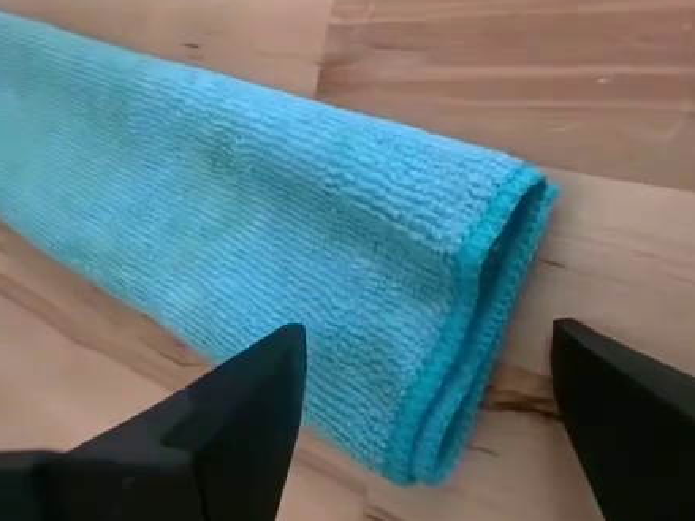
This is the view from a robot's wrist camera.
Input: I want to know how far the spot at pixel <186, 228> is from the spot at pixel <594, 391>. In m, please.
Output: The distance is about 0.117 metres.
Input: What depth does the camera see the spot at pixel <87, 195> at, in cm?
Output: Looks like 18.1 centimetres.
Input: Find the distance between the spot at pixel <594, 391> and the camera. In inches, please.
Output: Around 3.3 inches.
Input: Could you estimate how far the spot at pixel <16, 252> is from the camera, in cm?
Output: It's about 24.3 centimetres away.
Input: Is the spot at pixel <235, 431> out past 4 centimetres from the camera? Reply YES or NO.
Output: YES
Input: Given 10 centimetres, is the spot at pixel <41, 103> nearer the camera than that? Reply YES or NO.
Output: NO
